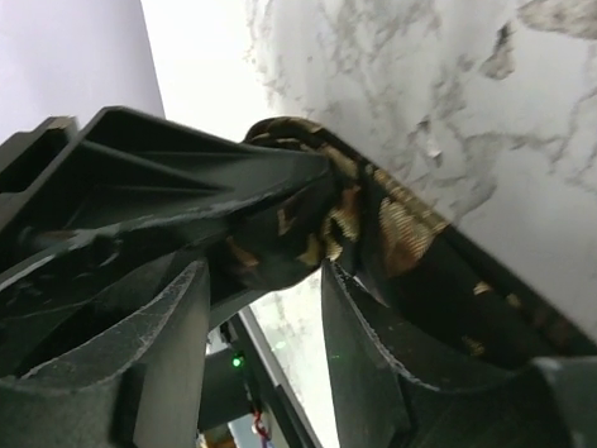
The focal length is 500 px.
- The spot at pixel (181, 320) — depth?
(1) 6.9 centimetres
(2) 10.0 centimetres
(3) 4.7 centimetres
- 2
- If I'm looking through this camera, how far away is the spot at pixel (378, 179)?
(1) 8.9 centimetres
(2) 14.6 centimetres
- 2
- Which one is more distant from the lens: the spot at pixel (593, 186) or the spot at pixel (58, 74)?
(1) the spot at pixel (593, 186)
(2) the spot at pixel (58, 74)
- 2
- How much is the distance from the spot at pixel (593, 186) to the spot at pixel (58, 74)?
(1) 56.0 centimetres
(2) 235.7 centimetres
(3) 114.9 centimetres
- 1
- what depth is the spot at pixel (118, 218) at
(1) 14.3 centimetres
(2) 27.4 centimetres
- 1
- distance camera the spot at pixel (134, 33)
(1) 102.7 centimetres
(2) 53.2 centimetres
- 2
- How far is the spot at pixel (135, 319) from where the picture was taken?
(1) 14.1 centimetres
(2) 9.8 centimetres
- 2
